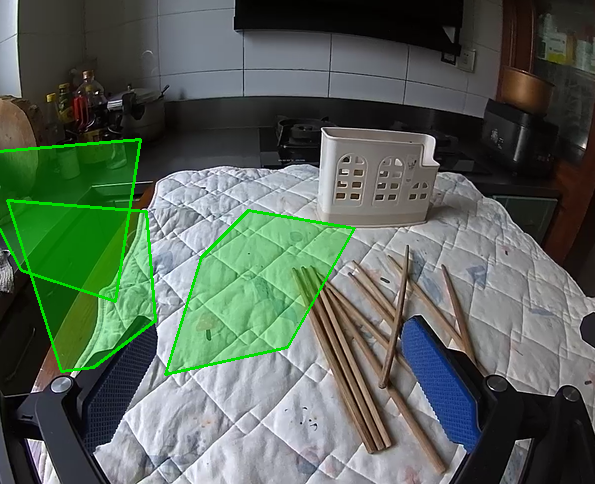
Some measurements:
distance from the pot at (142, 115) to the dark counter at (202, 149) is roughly 26 centimetres
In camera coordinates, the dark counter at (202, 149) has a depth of 87 centimetres.
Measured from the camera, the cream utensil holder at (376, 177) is 44 centimetres away.
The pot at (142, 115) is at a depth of 85 centimetres.
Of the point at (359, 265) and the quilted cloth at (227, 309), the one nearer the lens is the quilted cloth at (227, 309).
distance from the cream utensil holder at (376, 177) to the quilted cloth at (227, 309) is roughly 28 centimetres
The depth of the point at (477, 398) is 6 centimetres.
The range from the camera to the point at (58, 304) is 49 centimetres.
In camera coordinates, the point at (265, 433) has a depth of 21 centimetres.
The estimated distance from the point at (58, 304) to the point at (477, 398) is 70 centimetres.
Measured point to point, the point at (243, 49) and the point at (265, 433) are 117 centimetres apart.
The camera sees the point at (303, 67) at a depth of 104 centimetres.
